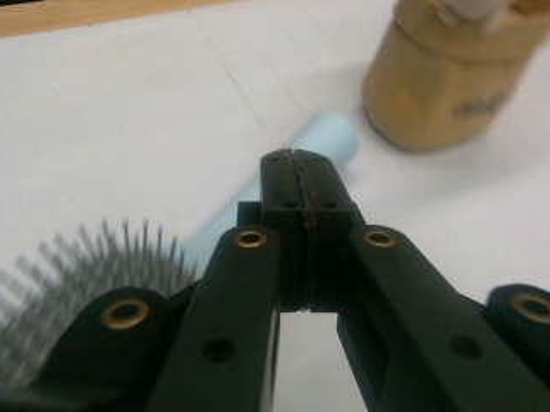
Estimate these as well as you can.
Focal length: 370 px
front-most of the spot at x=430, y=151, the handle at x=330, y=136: The handle at x=330, y=136.
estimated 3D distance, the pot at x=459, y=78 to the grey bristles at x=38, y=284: 8.5in.
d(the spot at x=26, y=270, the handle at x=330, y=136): 6.1in.
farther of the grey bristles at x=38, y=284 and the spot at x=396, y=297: The grey bristles at x=38, y=284.
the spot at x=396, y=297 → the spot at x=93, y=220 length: 6.4in.
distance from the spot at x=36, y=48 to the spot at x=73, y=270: 7.7in.
